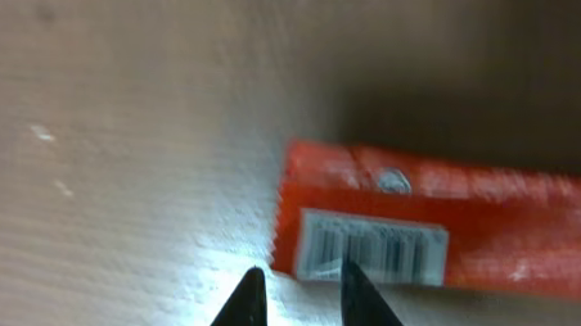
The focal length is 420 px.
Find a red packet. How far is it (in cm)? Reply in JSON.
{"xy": [438, 222], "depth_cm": 9.3}
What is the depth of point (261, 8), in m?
0.110
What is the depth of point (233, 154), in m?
0.113
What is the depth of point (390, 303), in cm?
10.7
